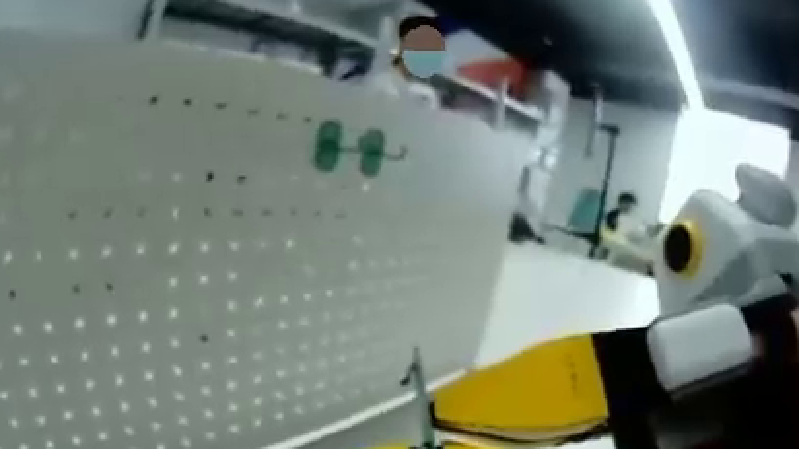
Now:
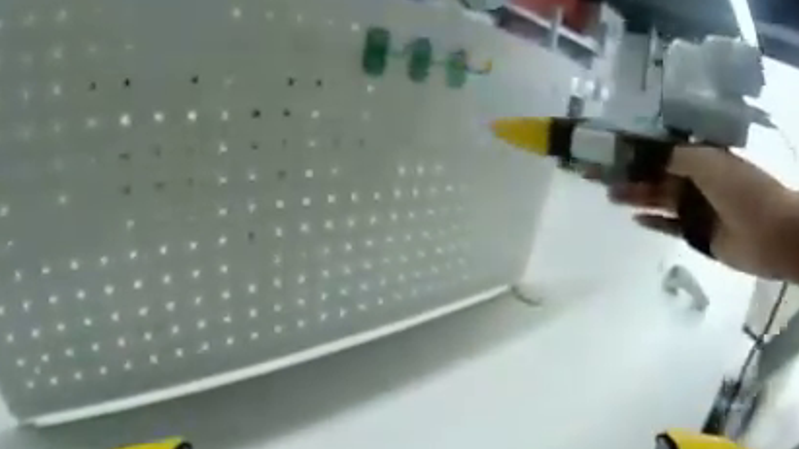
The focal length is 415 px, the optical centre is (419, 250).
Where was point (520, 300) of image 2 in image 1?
hidden
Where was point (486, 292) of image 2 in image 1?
[439, 380]
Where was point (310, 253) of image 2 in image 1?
[263, 354]
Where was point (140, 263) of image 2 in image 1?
[92, 363]
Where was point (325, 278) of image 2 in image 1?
[280, 378]
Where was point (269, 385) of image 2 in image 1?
out of view
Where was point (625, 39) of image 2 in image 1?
[569, 105]
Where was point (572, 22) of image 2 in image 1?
[517, 91]
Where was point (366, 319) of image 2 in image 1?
[322, 417]
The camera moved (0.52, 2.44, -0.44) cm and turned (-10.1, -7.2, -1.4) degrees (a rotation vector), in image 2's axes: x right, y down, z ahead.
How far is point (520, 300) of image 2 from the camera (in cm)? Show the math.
Match in image 1: hidden, so can't triangulate
Depth ≈ 63.2 cm
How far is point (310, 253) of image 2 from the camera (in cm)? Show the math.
Match in image 1: (263, 354)
Lens distortion: too large to triangulate
Depth ≈ 37.9 cm
